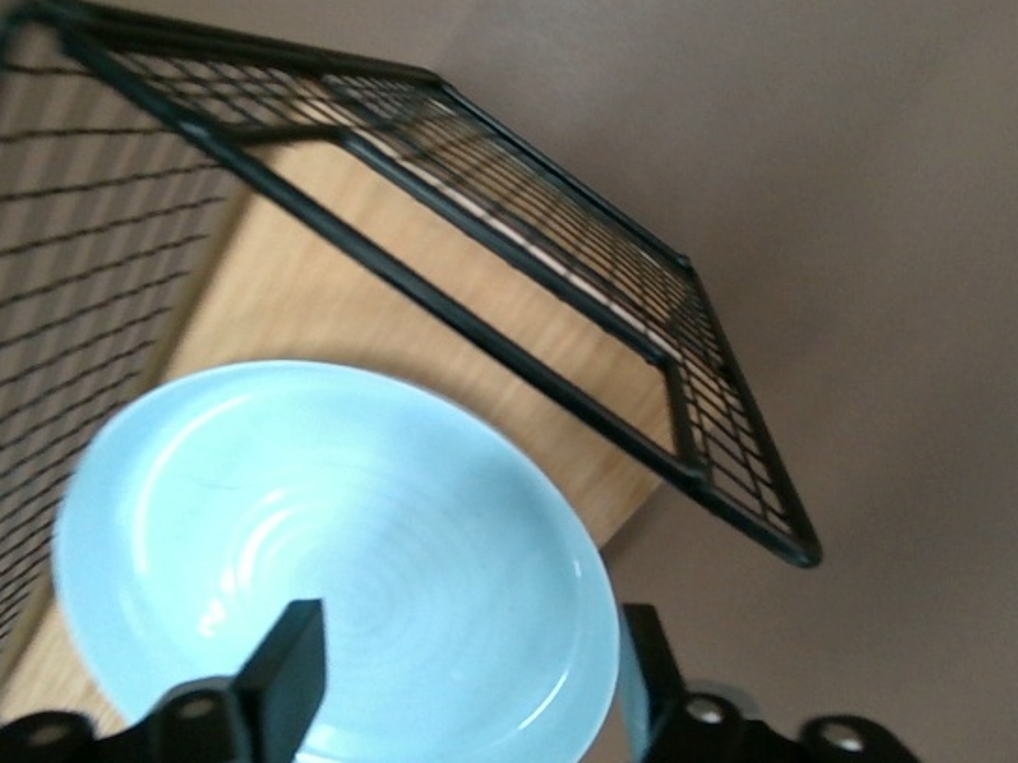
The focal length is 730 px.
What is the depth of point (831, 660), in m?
0.424
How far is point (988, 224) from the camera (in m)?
0.329
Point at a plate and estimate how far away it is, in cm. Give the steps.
Pixel: (265, 484)
Edge pixels: (97, 434), (584, 752)
Apparent size = sqrt((584 - 97)**2 + (752 - 434)**2) = 582 px
Physical size ~ 16.6 cm
Depth = focal length * physical size / apparent size = 730 * 16.6 / 582 = 20.8 cm
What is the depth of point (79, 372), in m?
0.422
